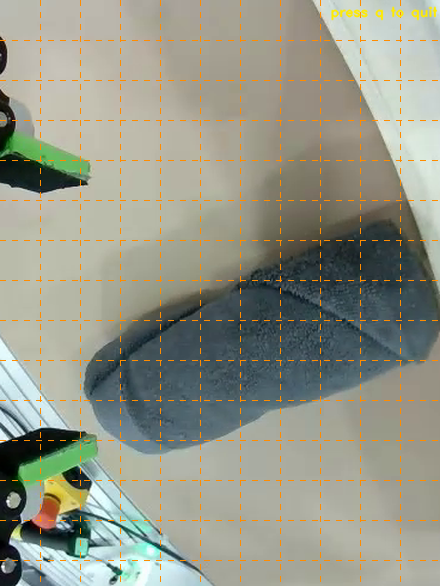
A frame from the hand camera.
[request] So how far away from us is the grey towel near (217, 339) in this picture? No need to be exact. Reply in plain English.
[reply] Roughly 23 cm from the viewpoint.
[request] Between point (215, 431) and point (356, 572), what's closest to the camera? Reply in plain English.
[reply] Point (215, 431), it seems.
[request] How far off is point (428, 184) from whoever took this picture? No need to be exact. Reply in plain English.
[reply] Depth: 21 cm.
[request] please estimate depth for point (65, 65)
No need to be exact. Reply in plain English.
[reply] The depth is 23 cm.
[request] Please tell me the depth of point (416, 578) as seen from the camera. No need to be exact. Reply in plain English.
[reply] 42 cm or so.
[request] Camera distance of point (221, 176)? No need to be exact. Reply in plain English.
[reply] Approximately 25 cm.
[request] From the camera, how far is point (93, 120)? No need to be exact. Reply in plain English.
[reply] 24 cm from the camera.
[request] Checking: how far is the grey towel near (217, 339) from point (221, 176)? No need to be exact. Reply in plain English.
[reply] I get 10 cm.
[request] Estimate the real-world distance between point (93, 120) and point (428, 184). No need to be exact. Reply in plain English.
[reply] Somewhere around 20 cm.
